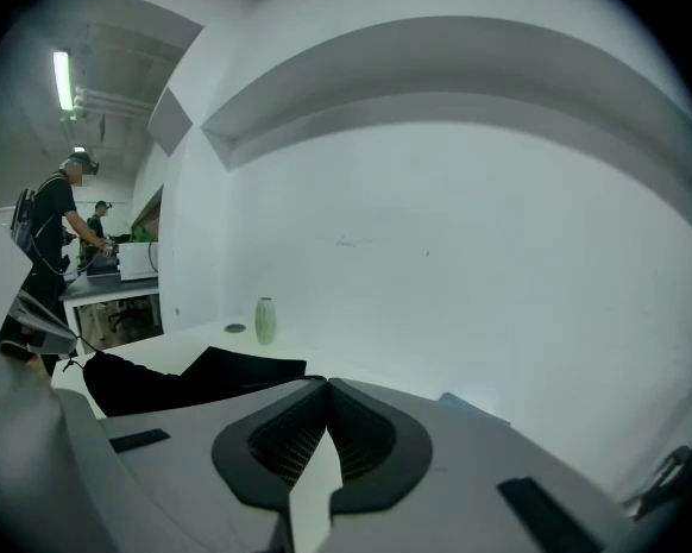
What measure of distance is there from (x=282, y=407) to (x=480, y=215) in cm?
38.1

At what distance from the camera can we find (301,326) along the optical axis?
0.464 meters

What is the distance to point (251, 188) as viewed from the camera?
52.0 centimetres

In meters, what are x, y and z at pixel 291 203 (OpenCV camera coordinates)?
(-0.143, -0.196, 0.451)

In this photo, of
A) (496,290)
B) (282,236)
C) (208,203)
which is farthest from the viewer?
(208,203)

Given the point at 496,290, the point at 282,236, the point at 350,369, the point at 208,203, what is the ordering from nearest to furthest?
the point at 496,290 < the point at 350,369 < the point at 282,236 < the point at 208,203

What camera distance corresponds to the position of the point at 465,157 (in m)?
0.275

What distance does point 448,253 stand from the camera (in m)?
0.306

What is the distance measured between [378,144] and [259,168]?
0.387 m

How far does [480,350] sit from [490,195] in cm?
28.3

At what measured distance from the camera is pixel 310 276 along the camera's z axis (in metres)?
0.441

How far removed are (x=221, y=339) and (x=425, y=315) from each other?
1.623 feet

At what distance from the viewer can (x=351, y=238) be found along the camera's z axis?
1.270 feet

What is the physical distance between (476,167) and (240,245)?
68.0 centimetres

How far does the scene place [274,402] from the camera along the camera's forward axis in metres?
0.066

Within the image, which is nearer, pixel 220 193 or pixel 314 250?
pixel 314 250

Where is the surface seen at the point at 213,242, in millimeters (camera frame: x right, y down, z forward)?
(-540, -149, 622)

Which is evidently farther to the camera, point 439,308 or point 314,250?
point 314,250

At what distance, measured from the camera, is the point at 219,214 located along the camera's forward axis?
2.046ft

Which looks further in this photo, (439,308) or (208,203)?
(208,203)

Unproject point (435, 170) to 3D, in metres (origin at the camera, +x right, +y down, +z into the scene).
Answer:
(0.173, -0.204, 0.302)

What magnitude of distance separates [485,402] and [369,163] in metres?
0.547

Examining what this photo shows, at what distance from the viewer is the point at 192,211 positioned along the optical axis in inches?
20.68
